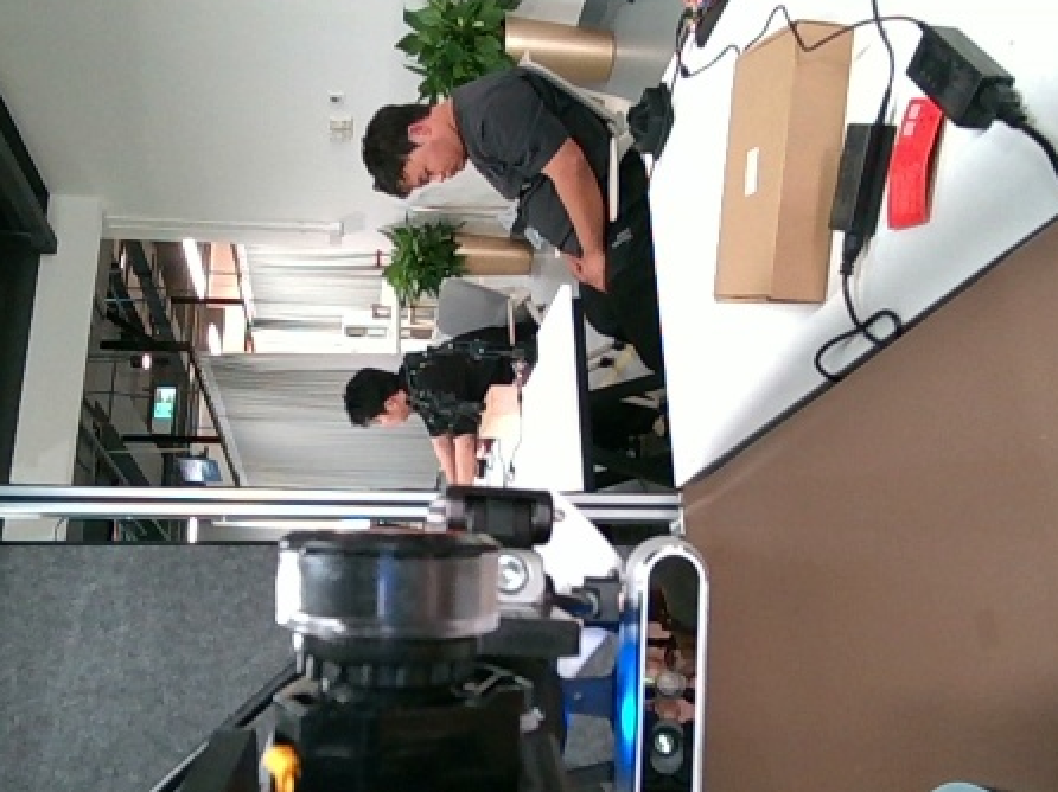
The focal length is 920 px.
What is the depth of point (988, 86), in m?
0.730
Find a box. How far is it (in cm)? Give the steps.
Pixel: (791, 91)
Edge pixels: (769, 300), (795, 40)
Span in pixels = sqrt((795 - 769)^2 + (300 - 40)^2) = 261 px
Real span ≈ 27.2 cm
Depth = focal length * real span / span in pixels = 920 * 27.2 / 261 = 95.9 cm
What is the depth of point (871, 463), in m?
0.914
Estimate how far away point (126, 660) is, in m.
1.347
